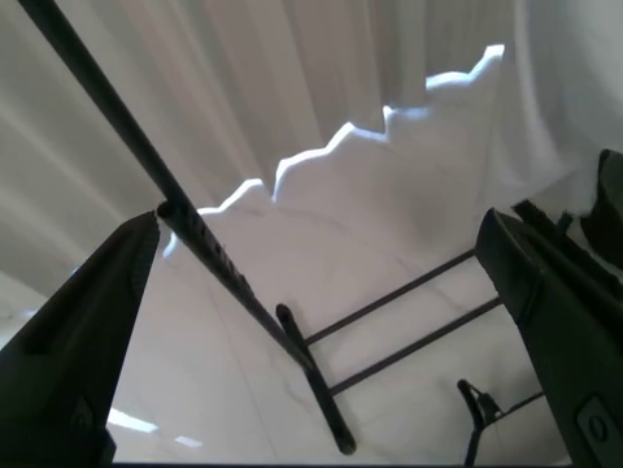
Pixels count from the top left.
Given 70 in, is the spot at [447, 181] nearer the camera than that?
yes
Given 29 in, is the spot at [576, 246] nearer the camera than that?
no
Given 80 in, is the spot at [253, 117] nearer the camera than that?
yes
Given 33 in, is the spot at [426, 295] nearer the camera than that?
no
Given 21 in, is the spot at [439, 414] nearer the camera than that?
no
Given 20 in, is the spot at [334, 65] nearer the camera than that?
no
